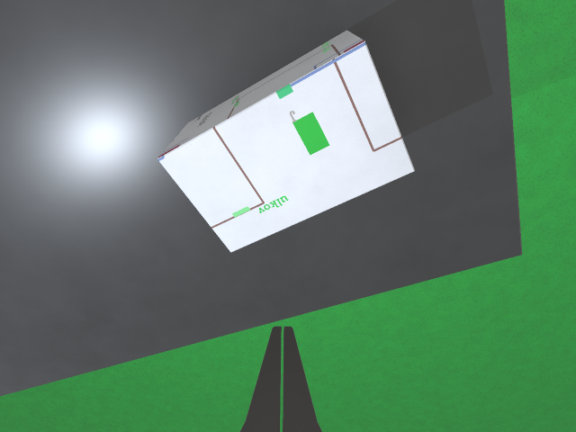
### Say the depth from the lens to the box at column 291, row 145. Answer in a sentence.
In this image, the depth of the box at column 291, row 145 is roughly 225 mm.

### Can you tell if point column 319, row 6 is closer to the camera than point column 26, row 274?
yes

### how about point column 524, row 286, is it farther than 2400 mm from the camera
no

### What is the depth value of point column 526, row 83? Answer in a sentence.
Point column 526, row 83 appears at a camera distance of 1153 mm.

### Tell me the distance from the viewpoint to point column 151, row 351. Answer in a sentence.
Along the camera's viewing axis, point column 151, row 351 is 465 mm out.

